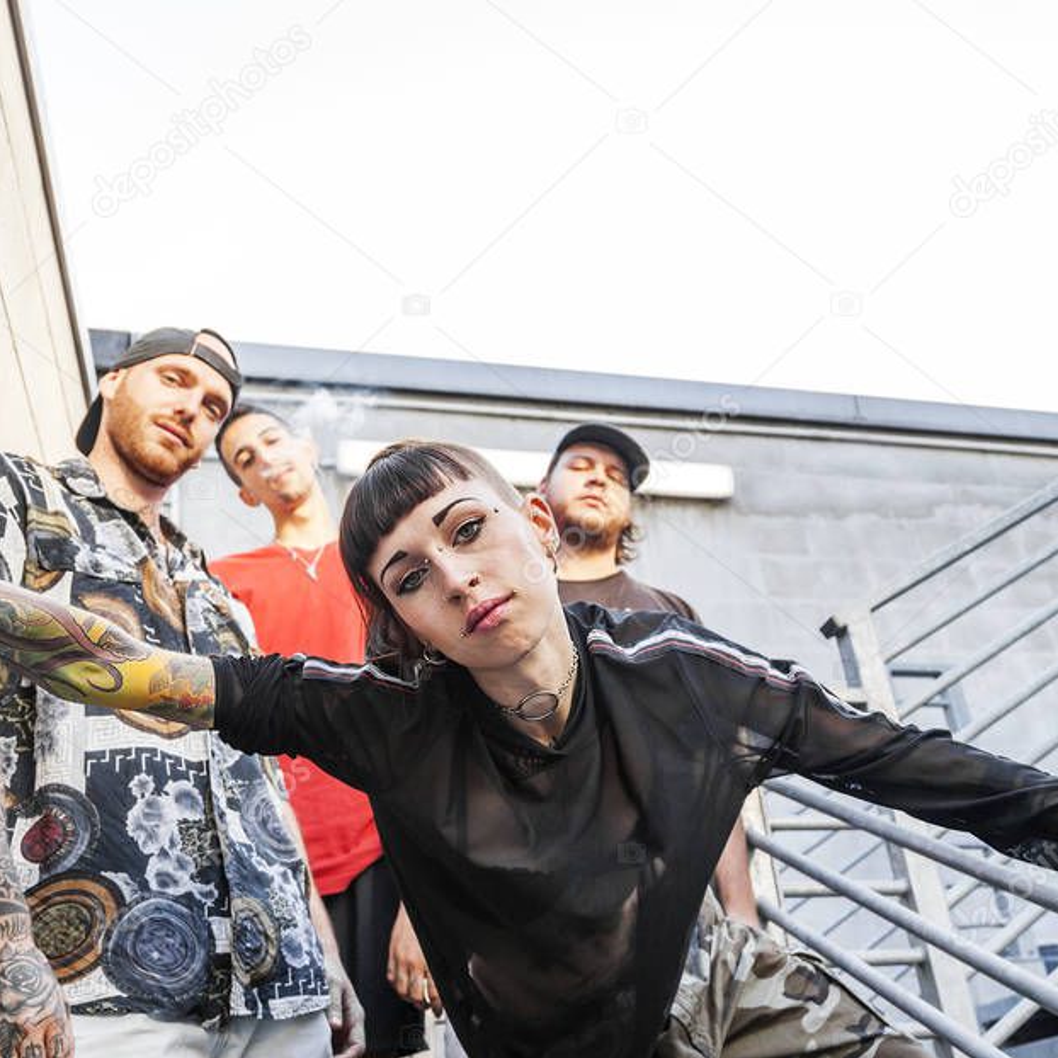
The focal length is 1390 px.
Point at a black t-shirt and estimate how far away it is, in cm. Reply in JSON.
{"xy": [642, 822], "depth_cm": 159.7}
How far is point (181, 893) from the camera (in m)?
1.566
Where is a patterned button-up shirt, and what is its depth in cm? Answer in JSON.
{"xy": [109, 786], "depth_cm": 158.5}
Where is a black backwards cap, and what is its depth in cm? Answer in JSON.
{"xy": [153, 352], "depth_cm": 199.6}
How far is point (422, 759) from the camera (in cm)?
160.4
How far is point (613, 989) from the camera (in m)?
1.561
